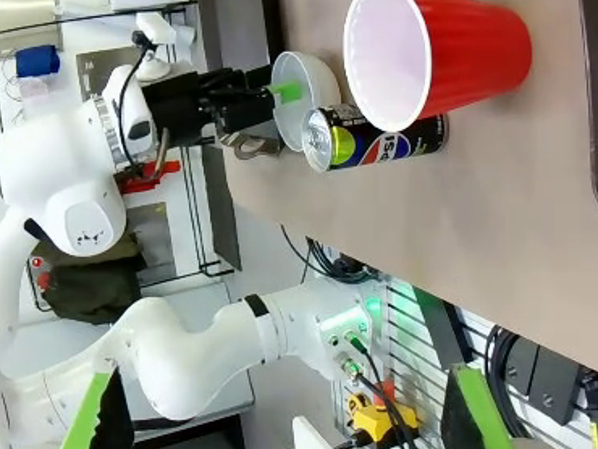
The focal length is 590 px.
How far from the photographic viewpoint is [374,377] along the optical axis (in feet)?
3.103

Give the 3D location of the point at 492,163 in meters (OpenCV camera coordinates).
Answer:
(0.153, -0.048, 0.447)

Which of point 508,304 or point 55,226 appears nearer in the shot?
point 508,304

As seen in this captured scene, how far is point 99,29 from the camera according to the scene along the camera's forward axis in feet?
12.746

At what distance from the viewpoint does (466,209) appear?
19.21 inches

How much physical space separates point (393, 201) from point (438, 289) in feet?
0.338

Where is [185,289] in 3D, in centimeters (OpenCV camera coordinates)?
(-89.2, 51.6, 452.6)

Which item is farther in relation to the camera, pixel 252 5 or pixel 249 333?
pixel 249 333

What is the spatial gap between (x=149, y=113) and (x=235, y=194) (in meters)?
0.485

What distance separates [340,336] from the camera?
0.949 metres

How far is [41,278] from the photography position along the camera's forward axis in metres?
4.056

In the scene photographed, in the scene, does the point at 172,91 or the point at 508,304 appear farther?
the point at 172,91

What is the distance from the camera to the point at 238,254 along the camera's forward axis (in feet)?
13.641

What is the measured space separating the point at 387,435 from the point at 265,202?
415mm

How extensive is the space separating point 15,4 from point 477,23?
4148 mm

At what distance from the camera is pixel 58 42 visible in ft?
12.448

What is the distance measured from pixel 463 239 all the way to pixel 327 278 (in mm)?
518

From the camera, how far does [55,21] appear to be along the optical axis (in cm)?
375.6

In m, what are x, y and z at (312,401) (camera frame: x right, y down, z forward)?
(0.085, 1.025, 3.296)

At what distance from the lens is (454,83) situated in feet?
1.141

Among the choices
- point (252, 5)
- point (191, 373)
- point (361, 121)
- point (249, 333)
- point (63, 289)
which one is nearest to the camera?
point (361, 121)

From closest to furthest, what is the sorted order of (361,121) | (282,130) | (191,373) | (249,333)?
(361,121), (282,130), (191,373), (249,333)

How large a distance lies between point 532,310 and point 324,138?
0.700 ft
